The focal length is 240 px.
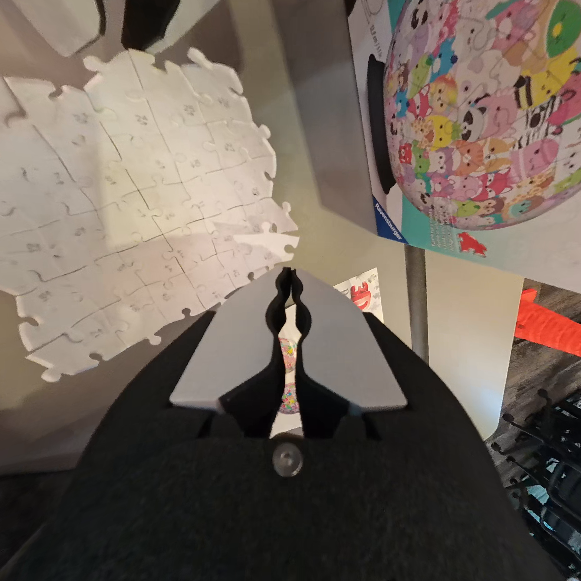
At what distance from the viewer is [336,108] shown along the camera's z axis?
171 mm

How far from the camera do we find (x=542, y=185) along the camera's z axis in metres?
0.099

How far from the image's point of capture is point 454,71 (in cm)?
11.2

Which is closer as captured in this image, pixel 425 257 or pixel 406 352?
pixel 406 352

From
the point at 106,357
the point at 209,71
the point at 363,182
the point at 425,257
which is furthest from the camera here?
the point at 425,257

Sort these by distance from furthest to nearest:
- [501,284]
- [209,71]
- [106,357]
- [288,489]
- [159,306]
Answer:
[501,284]
[159,306]
[106,357]
[209,71]
[288,489]

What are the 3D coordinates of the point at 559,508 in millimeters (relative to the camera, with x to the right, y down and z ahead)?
(2322, 1883, 2105)

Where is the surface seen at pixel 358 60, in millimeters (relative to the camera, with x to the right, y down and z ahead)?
(44, -149, 159)

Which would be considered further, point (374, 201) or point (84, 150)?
point (374, 201)

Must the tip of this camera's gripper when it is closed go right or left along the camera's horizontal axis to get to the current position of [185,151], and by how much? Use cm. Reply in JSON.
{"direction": "left", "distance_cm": 5.5}

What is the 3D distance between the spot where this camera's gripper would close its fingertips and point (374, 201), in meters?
0.115

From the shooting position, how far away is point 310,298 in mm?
102

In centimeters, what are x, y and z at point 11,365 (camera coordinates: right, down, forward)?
(-18.6, 5.0, 16.3)

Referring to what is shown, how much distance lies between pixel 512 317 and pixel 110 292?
0.465m

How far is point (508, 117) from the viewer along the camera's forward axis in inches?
3.97

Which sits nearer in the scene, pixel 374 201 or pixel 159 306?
pixel 159 306

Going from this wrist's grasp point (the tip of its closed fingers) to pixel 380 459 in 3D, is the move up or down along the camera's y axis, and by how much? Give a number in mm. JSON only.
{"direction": "down", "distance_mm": 45}

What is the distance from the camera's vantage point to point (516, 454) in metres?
2.509

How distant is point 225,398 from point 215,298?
0.351 ft

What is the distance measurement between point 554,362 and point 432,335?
8.893ft

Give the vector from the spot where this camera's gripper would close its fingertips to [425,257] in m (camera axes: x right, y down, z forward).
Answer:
(0.139, -0.023, 0.107)

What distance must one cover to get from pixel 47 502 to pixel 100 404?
2.99 inches

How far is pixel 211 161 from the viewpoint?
0.135 m

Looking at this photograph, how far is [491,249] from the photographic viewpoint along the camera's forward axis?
0.427 ft

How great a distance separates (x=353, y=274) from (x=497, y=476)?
0.187 metres

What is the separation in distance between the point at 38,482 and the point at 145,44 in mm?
293

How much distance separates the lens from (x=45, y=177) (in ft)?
0.348
